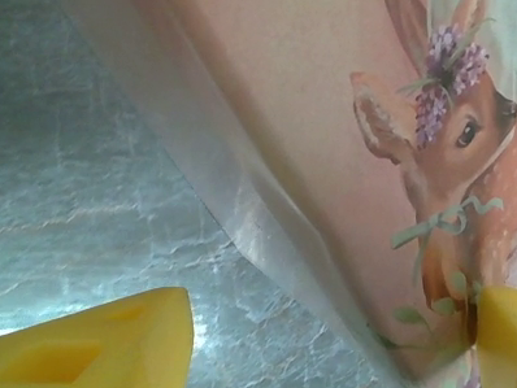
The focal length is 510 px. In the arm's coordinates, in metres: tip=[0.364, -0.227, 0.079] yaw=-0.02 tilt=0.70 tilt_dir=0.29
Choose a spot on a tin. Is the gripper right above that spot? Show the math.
Tin: pixel (343, 44)
Where the gripper would land: (330, 312)
Offset right in the picture ~ -0.008 m (measured parallel to the ground, though from here the point appears right of the landing spot)
Offset up in the picture ~ 0.050 m
Picture right, in the arm's axes = (cos(yaw), sin(yaw)) = (cos(-0.02), sin(-0.02)) = (1.000, -0.020)
Picture up, in the arm's axes = (-sin(yaw), cos(yaw)) = (0.020, 1.000)
Move = offset right * picture right + offset up * picture up = -0.008 * (1.000, -0.020) + 0.050 * (0.020, 1.000) = (-0.007, 0.050) m
Target = tip + move = (0.364, -0.227) + (-0.007, 0.050) = (0.357, -0.177) m
Length of the move = sqrt((-0.007)**2 + 0.050**2) = 0.050 m
Lined up (within 0.02 m)? 0.050 >= 0.02, so no
